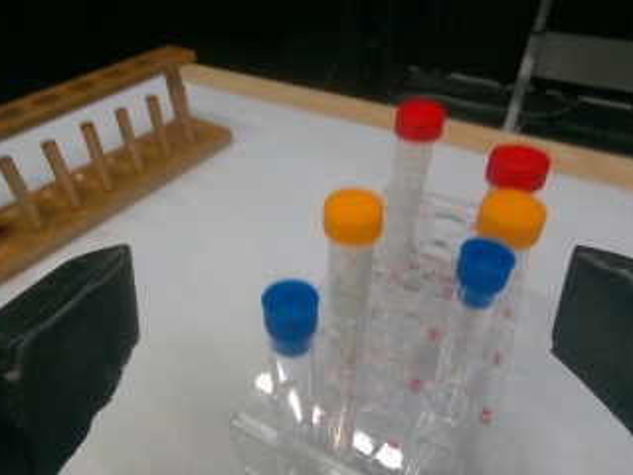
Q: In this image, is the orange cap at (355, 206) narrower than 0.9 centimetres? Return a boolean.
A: False
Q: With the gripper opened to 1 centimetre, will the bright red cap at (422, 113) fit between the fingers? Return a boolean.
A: False
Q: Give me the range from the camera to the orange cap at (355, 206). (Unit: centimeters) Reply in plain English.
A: Its depth is about 14.6 centimetres.
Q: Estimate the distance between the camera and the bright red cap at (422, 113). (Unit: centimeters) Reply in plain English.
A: 18.7 centimetres from the camera.
